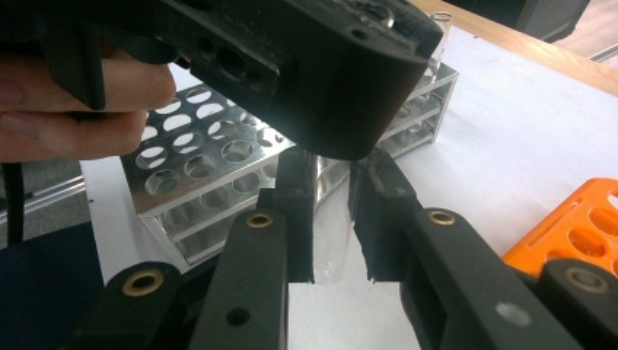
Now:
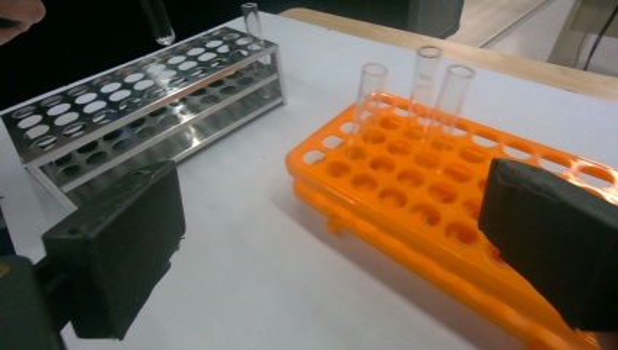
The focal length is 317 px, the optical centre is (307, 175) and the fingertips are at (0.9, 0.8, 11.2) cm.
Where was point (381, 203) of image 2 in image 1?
out of view
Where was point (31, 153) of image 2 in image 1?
[147, 197]
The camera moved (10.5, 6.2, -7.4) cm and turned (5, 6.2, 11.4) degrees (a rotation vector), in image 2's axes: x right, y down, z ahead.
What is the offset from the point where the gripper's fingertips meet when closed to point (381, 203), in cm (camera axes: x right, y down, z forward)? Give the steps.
In image 1: out of view, so can't triangulate
Estimated depth ≈ 19.9 cm
Right of the camera = (x − centre x) × depth ÷ focal length = (381 − 307) × 19.9 ÷ 317 = 4.6 cm
Down from the camera = (y − centre y) × depth ÷ focal length = (203 − 175) × 19.9 ÷ 317 = 1.8 cm
From the fingertips = (right, down, depth) − fingertips = (4.6, 1.8, 19.9) − (0.9, 0.8, 11.2) = (3.7, 1.0, 8.7) cm
Would the fingertips close on that exact spot? no
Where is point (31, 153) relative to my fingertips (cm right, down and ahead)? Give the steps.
In image 1: (147, 197)
Lens distortion: small
Without the rotation = (147, 197) rotated by (-5, -6.2, -11.4) degrees = (110, 265)
Disparity in y = 265 − 153 = 112 px
Pixels from centre = 265 − 175 = 90 px
Depth = (focal length × move down − pixels from centre × move ahead) ÷ disparity = (317 × 6.2 − 90 × (-7.4)) ÷ 112 = (1965.4 − (-666)) ÷ 112 = 2631.4 ÷ 112 = 23.5 cm
Right of the camera ≈ -20.7 cm
Down from the camera ≈ -1.7 cm
From the fingertips = (right, down, depth) − fingertips = (-20.7, -1.7, 23.5) − (0.9, 0.8, 11.2) = (-21.6, -2.5, 12.3) cm
Would the fingertips close on that exact spot? no
